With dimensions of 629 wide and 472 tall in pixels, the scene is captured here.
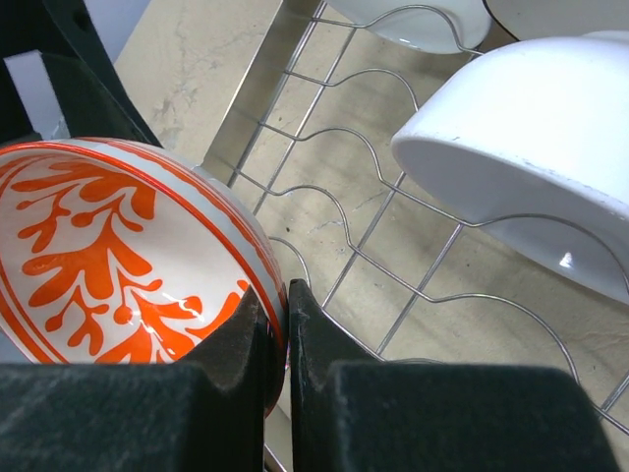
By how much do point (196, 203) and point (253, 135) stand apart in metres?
0.277

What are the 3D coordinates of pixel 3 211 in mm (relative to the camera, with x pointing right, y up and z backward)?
(-101, 8, -131)

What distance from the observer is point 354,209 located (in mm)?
291

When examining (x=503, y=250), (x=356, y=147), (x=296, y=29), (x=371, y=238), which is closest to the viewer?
(x=503, y=250)

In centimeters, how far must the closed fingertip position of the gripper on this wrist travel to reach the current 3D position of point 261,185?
21.1

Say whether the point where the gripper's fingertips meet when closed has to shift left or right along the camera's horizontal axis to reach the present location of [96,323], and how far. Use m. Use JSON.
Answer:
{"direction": "left", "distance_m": 0.070}

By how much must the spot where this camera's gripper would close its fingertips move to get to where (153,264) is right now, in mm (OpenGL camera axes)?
(-48, 7, -8)

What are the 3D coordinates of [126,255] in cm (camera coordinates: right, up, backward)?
(-7.1, -0.7, -15.5)

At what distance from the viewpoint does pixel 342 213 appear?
294mm

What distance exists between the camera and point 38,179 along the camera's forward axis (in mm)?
127

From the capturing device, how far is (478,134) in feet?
0.423

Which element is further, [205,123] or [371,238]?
[205,123]

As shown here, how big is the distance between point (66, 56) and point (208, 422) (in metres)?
0.182

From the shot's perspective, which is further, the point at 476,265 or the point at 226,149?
the point at 226,149

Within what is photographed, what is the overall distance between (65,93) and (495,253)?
0.222 m

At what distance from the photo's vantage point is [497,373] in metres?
0.036

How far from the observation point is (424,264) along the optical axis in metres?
0.255

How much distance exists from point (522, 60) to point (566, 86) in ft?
0.057

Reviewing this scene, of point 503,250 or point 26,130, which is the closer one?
point 26,130

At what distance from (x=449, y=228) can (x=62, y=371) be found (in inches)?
9.37

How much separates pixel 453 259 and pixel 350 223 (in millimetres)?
74

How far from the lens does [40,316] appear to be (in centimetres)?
14.8

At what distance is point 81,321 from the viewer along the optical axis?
154 millimetres

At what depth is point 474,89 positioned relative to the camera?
139mm

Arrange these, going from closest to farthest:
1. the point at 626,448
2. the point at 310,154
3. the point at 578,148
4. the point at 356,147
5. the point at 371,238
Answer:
the point at 578,148, the point at 626,448, the point at 371,238, the point at 356,147, the point at 310,154

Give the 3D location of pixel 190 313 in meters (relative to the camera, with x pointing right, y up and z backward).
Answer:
(-0.048, -0.029, -0.159)

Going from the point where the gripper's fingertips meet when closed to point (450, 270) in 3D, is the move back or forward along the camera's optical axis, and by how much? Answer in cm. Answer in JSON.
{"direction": "forward", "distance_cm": 9.6}
